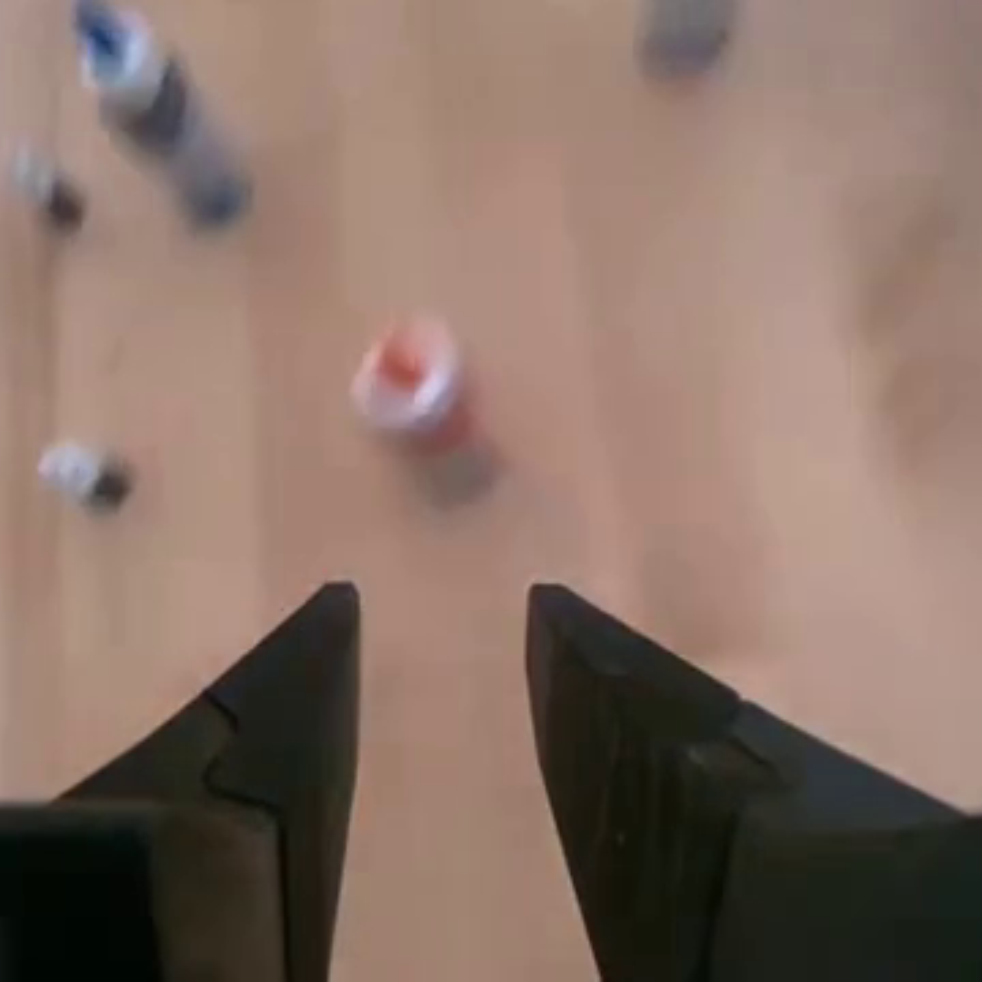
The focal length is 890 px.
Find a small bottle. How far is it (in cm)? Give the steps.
Position in the image: (137, 80)
Endpoints: (120, 132), (193, 89)
Apparent size = √((193 − 120)² + (132 − 89)²) = 85 px
Physical size ≈ 3.2 cm
Distance = focal length × physical size / apparent size = 890 × 3.2 / 85 = 33.5 cm
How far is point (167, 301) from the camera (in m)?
0.402
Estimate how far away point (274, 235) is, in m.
0.395
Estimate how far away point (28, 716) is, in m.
0.372
